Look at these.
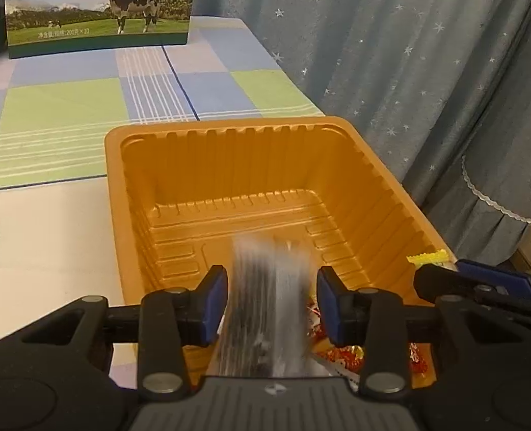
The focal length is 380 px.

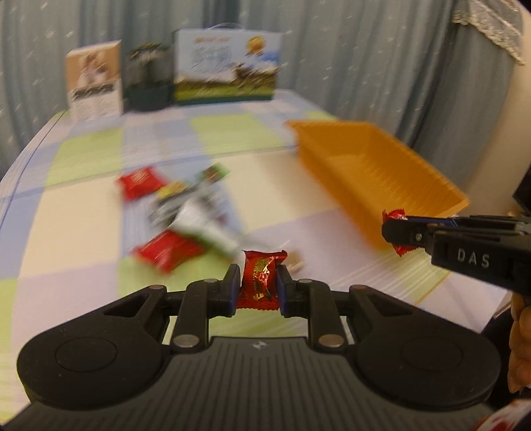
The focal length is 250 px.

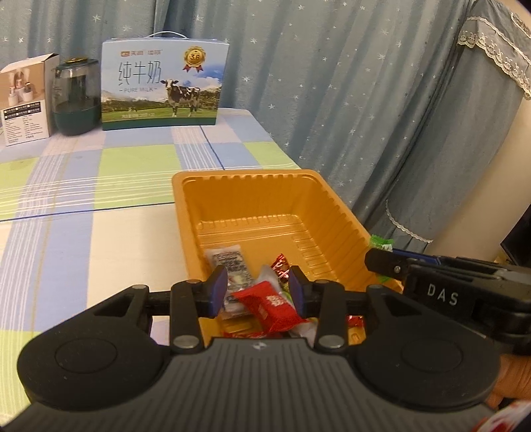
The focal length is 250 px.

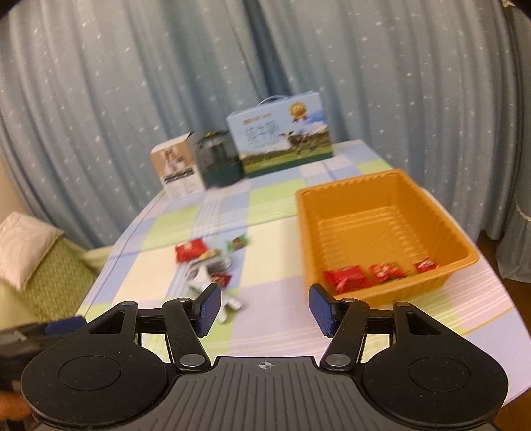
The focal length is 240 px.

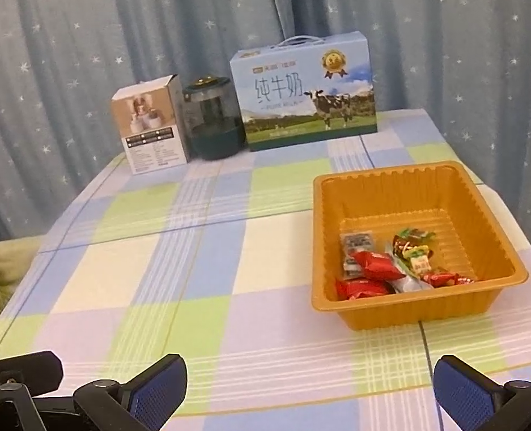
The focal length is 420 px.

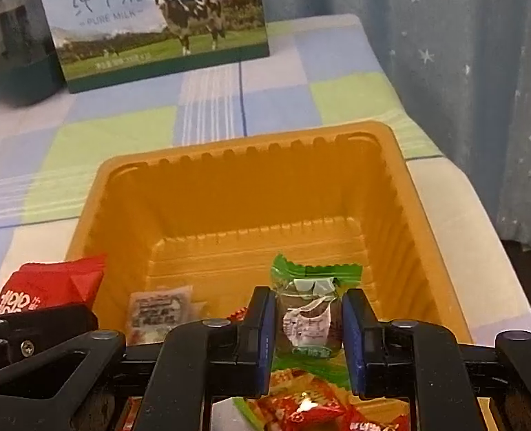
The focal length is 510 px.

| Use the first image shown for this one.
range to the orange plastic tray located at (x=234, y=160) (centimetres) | 31.5 |
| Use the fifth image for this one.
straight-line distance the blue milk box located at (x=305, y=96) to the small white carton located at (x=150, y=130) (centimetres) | 33.9 |
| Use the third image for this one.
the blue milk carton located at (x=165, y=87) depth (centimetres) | 46.1 |
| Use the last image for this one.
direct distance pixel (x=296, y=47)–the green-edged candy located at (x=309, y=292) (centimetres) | 55.7 |
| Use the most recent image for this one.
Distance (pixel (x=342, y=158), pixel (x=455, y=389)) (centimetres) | 30.4 |
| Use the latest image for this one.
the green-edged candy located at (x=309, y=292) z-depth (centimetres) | 14.4 |
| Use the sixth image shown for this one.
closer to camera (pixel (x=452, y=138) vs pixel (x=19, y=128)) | pixel (x=19, y=128) |
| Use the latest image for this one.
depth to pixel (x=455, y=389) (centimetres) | 7.2 |
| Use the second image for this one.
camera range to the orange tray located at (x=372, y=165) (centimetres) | 45.7 |
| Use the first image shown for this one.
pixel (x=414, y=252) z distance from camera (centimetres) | 27.0 |
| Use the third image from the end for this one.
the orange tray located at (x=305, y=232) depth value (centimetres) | 35.6 |
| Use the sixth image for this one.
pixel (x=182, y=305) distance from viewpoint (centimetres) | 31.4 |
